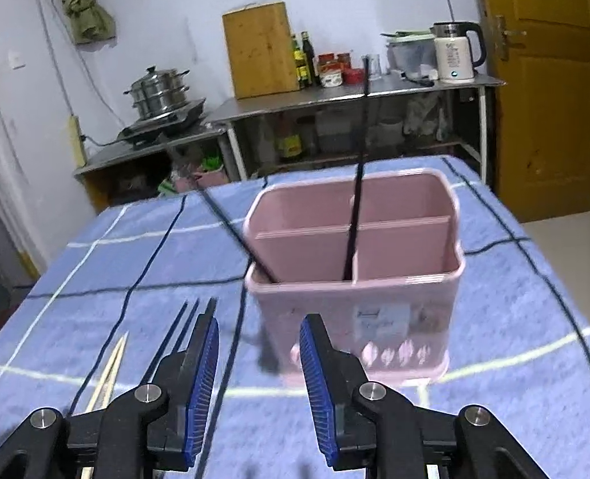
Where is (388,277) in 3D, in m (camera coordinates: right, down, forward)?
(0.071, 0.028, 0.261)

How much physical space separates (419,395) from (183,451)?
235 millimetres

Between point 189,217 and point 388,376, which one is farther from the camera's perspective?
point 189,217

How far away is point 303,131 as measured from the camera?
1.579m

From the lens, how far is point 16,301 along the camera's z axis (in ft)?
5.382

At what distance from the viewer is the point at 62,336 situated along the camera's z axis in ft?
1.221

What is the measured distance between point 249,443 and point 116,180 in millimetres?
1576

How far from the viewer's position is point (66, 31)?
4.036 ft

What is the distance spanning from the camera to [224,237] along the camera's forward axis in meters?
0.510

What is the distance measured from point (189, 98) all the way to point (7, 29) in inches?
38.84

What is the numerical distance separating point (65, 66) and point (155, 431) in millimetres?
1778

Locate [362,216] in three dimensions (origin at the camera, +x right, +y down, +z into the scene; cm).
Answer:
(5.6, -1.9, 28.7)

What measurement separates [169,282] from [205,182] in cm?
98.6

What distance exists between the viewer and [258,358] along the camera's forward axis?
1.023 ft

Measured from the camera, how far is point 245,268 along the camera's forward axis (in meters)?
0.432

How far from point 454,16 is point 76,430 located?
1.896 m

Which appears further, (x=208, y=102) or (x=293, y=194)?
(x=208, y=102)

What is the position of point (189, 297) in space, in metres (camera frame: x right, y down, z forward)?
(-0.125, 0.070, 0.406)

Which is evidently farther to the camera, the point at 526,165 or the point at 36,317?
the point at 526,165

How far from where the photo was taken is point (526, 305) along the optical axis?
28.5cm

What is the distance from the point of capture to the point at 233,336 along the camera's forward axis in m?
0.341

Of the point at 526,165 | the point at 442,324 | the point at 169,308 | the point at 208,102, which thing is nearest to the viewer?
the point at 442,324

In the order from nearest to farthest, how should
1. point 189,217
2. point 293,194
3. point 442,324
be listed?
point 442,324
point 293,194
point 189,217
